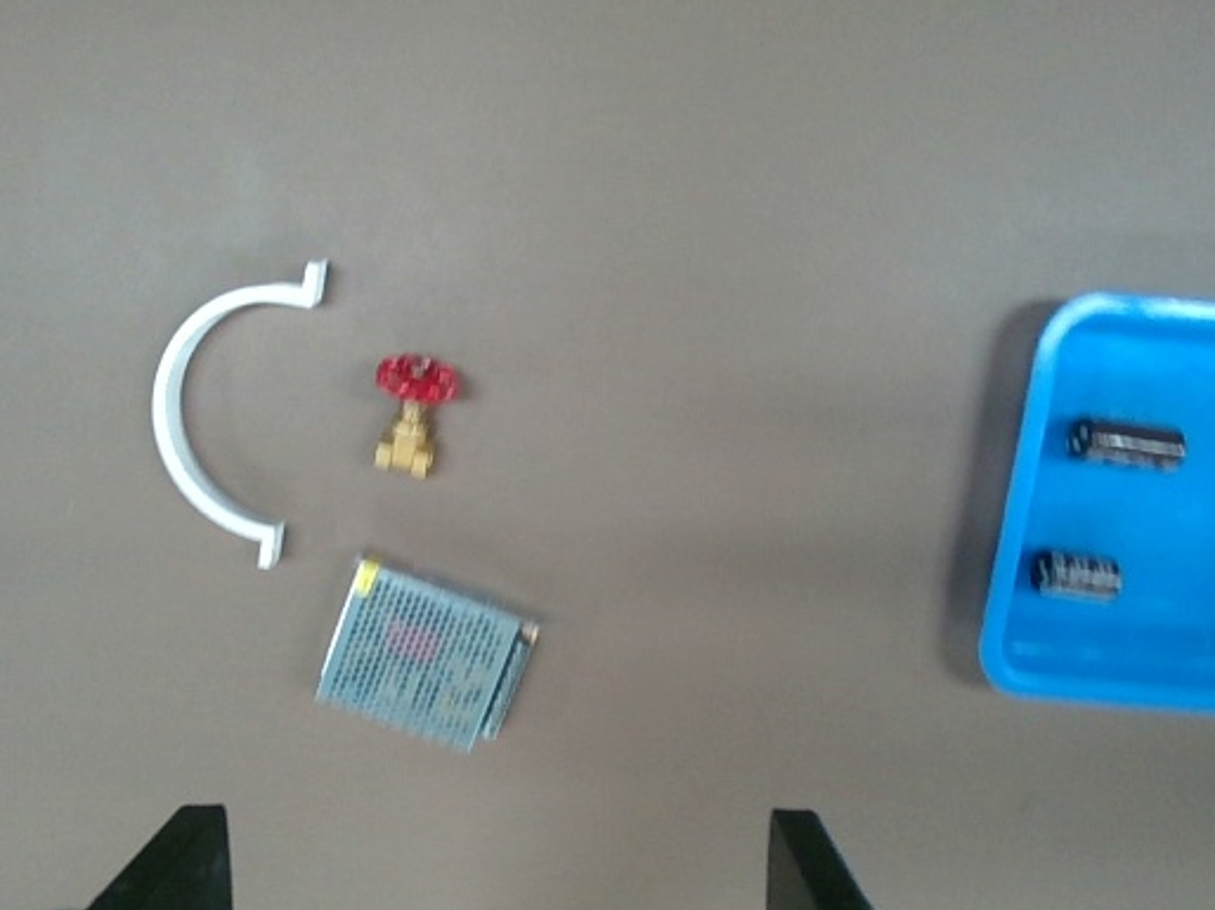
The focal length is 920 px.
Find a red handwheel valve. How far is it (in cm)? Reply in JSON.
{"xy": [414, 379], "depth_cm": 56.4}
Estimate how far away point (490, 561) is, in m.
0.63
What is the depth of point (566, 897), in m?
0.68
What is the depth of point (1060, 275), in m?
0.58
